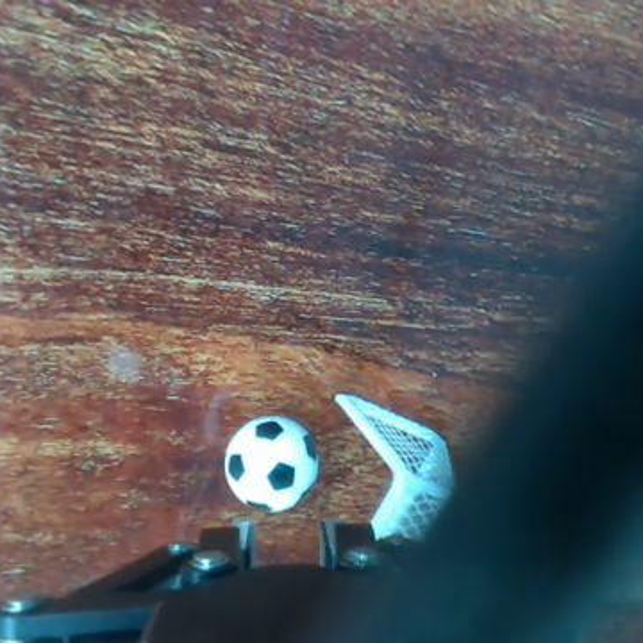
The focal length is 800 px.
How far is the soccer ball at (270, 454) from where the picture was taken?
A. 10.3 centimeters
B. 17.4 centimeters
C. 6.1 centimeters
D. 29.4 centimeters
D
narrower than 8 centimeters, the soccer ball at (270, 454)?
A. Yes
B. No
A
